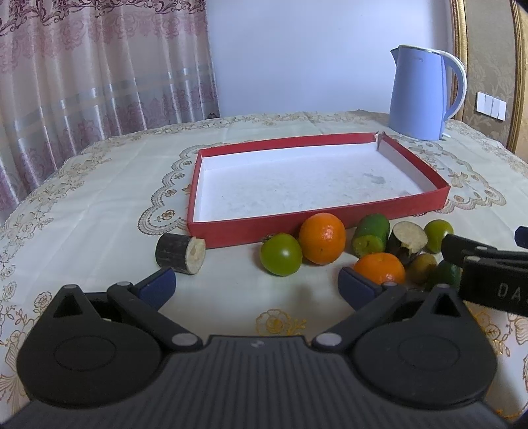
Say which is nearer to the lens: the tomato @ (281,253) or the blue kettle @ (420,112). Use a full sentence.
Looking at the tomato @ (281,253) and the blue kettle @ (420,112), what sits nearer the lens is the tomato.
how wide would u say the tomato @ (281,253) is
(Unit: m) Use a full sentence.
From the image, the width of the tomato @ (281,253) is estimated at 0.034m.
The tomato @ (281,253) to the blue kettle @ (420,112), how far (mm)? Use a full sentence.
distance from the tomato @ (281,253) to the blue kettle @ (420,112) is roughly 513mm
